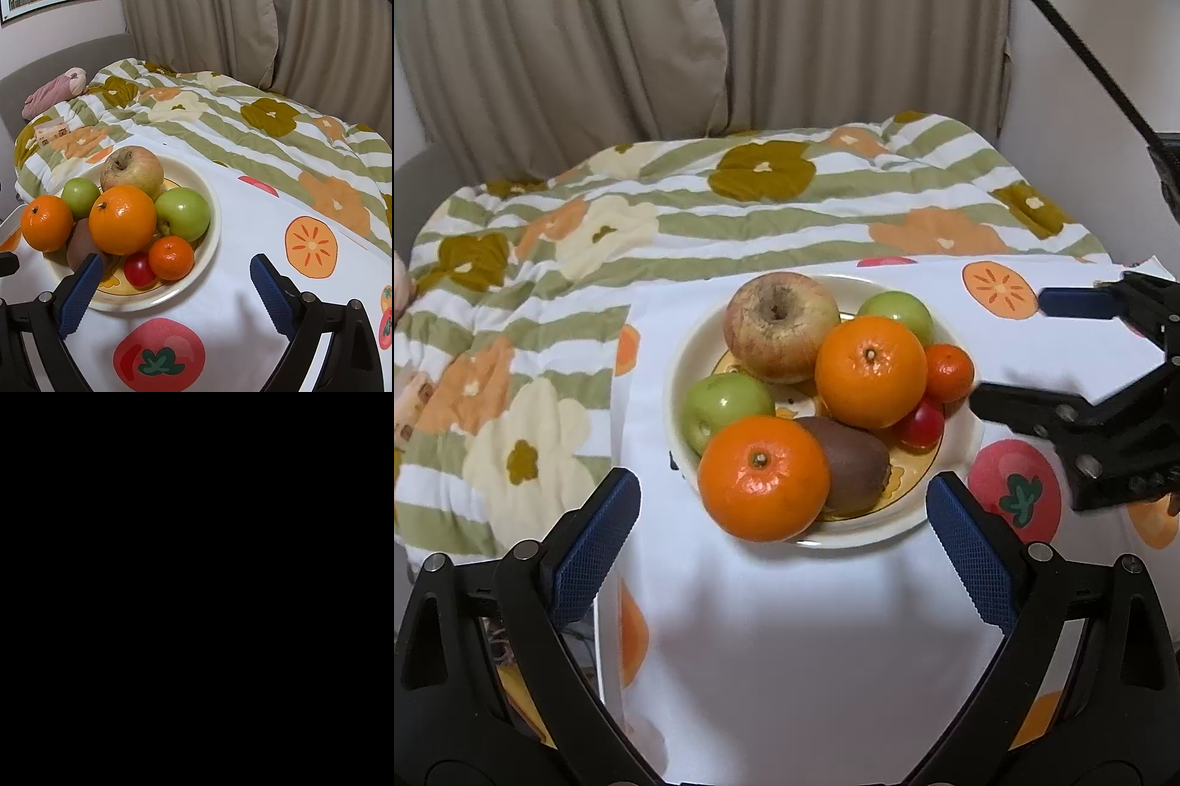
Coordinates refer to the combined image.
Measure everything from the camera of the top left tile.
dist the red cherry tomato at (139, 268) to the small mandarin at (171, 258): 33 mm
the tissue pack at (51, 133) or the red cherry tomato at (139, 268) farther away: the tissue pack
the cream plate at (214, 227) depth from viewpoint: 176 mm
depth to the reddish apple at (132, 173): 178 mm
